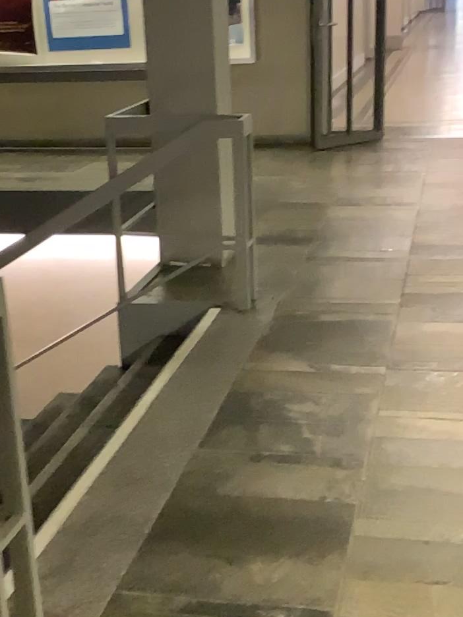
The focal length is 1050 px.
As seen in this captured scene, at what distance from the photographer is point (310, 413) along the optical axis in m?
3.87

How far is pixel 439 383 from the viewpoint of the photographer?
410 cm

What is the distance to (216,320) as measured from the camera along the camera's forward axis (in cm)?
497

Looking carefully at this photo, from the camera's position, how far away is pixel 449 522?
3040 millimetres

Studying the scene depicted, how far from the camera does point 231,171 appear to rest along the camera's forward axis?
494cm

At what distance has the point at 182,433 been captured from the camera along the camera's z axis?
375 cm

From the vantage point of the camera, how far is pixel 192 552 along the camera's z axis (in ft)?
9.62

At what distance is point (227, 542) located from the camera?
9.77 ft

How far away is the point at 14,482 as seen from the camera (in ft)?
7.99
